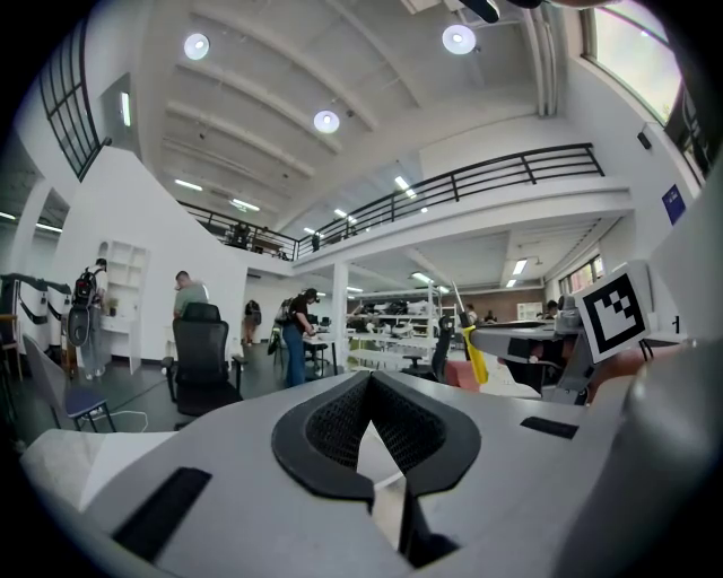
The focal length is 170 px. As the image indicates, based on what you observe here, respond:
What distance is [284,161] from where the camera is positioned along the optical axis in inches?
184.74

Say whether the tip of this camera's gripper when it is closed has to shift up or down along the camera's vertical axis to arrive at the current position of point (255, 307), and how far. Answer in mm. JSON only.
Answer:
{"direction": "down", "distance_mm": 587}

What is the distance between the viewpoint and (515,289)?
214.23 inches

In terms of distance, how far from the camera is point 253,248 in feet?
16.115

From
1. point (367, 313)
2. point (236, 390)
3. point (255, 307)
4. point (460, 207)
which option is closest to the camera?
point (236, 390)

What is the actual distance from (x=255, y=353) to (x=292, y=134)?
6324 millimetres

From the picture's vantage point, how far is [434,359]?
1811 millimetres

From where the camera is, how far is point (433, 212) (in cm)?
248.3

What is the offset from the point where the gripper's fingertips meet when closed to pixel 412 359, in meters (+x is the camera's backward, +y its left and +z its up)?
(-1.876, -0.566, -0.837)

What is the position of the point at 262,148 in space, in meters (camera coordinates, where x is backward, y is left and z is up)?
(-3.948, 3.222, 4.340)

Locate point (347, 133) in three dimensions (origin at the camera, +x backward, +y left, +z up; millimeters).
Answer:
(-4041, 566, 4576)

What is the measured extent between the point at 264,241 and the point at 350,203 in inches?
142.35

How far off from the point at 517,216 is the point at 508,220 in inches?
5.75

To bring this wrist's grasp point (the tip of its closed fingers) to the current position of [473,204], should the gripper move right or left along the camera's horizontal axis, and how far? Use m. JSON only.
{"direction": "right", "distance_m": 1.544}

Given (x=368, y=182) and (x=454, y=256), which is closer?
(x=454, y=256)

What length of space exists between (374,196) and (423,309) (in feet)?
17.147

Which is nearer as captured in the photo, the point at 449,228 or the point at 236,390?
the point at 236,390

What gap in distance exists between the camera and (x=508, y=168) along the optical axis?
6.547 ft

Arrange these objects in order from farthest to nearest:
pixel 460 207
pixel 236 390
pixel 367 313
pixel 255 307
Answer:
pixel 255 307
pixel 367 313
pixel 460 207
pixel 236 390

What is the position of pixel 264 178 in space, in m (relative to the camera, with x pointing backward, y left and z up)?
(-5.235, 3.810, 4.098)

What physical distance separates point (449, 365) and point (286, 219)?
757.1 centimetres

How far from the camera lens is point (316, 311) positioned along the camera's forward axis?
735.6 centimetres

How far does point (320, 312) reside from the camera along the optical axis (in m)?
7.348

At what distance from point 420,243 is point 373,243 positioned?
3.114 ft

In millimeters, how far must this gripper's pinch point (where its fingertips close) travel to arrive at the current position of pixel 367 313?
3310

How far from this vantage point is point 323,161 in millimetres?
5038
